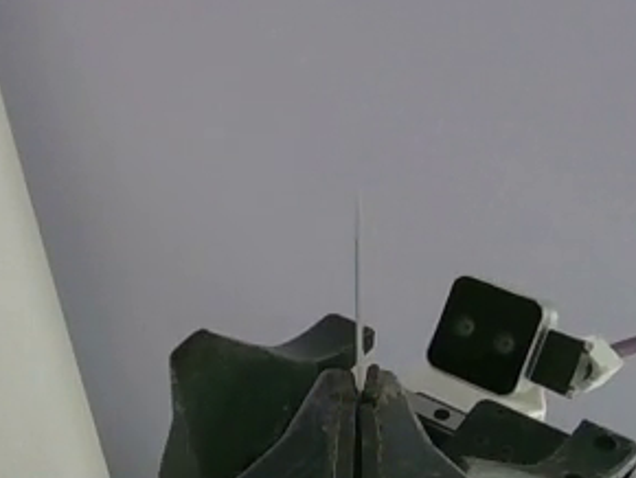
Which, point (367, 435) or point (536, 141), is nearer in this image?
point (367, 435)

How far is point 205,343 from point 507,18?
24.86 inches

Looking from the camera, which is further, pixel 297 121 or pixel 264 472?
pixel 297 121

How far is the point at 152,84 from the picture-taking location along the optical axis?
2.635 ft

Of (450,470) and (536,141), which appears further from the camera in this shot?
(536,141)

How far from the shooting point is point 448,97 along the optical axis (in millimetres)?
792

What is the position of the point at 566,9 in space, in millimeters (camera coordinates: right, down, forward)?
(229, -210, 787)

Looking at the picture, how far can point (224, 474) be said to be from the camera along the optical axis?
258 mm

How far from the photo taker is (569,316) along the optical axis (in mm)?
788

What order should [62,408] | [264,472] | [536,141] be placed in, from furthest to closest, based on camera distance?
[536,141] → [62,408] → [264,472]

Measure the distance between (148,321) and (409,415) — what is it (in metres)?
0.711

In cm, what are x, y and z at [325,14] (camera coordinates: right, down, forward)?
(0.8, -20.5, 79.6)

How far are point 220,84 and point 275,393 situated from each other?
568 millimetres

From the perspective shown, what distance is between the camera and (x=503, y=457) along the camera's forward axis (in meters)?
0.286

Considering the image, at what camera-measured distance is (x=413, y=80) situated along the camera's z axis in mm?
793

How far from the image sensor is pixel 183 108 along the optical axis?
31.59 inches

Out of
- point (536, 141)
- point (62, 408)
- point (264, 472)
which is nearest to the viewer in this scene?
point (264, 472)

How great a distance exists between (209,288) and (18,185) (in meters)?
0.189

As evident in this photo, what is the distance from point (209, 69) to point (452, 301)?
0.510 m

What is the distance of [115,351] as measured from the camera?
0.806m

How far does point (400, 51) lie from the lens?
0.793 metres

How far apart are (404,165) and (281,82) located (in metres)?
0.136

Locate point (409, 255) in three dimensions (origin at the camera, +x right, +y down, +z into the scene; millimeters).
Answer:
(85, 16, 794)
